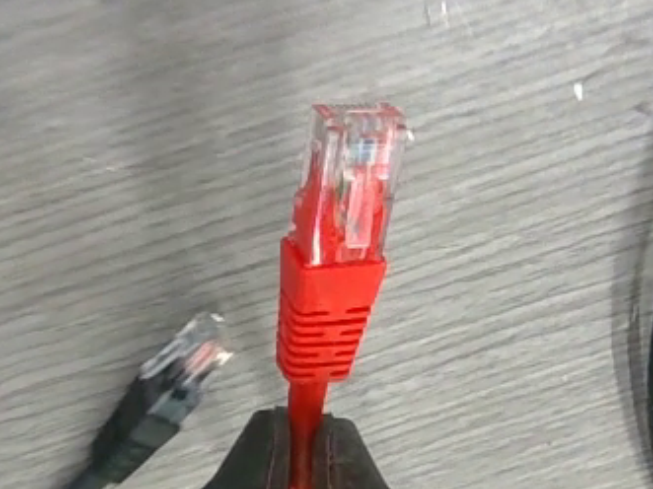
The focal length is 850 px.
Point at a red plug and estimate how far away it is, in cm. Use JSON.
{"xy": [344, 200], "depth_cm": 11.6}
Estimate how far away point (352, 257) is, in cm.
12.0
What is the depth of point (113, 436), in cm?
17.9
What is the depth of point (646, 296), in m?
0.192
